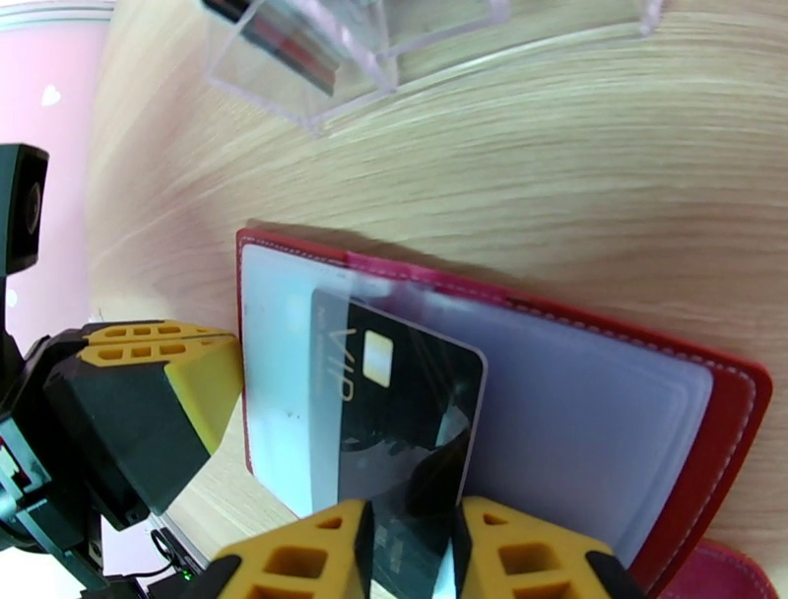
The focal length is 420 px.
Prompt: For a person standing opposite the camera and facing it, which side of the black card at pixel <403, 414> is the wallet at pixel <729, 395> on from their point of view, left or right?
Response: Left.

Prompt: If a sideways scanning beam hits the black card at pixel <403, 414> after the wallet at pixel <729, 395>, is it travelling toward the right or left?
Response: Left.

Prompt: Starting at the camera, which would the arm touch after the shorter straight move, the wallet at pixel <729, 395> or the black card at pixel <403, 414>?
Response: The wallet.

